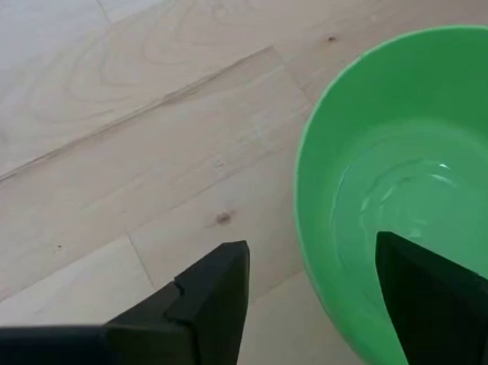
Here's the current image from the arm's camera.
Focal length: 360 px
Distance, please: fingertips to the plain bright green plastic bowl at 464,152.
9.2cm
